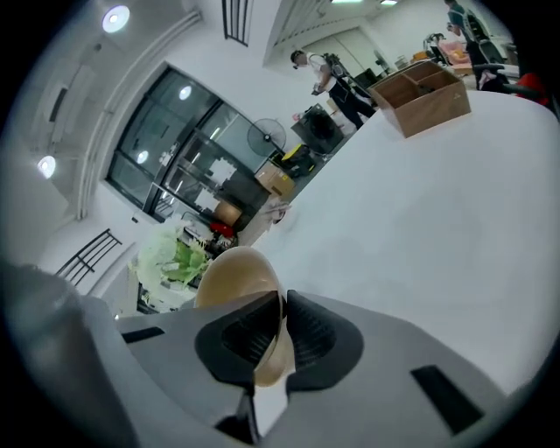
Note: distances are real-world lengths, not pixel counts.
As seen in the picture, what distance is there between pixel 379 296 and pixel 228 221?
4255 mm

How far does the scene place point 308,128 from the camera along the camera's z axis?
2360mm

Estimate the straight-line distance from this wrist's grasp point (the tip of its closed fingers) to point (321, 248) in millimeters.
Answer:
187

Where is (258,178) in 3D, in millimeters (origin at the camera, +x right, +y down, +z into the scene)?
(-630, -1226, 3188)

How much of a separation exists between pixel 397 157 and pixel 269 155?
3602 mm

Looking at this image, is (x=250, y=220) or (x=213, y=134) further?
(x=250, y=220)

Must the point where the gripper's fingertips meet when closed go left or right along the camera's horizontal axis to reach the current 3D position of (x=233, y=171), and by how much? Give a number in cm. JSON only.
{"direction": "left", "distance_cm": 138.4}

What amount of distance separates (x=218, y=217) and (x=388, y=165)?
13.891 ft

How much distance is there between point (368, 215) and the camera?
0.23 meters

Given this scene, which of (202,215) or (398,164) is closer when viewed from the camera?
(398,164)

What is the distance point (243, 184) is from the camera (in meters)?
3.61

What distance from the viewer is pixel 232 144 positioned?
121.84 inches

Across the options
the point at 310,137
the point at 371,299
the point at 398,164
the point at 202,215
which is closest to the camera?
the point at 371,299

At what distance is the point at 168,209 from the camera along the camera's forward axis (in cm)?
330.2

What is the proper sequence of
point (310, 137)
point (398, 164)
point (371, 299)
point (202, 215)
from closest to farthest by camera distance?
point (371, 299)
point (398, 164)
point (310, 137)
point (202, 215)

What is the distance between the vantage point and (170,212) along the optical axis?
10.992ft

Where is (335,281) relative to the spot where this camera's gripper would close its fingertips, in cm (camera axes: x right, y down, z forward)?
(9.6, 3.9, 10.5)

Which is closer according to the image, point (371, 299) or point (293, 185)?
point (371, 299)

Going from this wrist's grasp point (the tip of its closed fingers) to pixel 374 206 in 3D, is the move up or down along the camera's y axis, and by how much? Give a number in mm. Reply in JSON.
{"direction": "up", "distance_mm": 93}

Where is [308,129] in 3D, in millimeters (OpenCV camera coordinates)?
(511, -2035, 2377)

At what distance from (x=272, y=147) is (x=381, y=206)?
3.64 metres

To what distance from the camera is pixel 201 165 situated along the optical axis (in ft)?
10.11

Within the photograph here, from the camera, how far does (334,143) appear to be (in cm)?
260.7

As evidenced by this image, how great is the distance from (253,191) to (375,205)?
3841 millimetres

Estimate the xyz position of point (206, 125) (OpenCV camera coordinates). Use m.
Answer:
(-2.008, -2.680, 2.690)

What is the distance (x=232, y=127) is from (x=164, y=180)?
240.3 cm

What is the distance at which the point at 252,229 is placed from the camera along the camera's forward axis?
11.561 ft
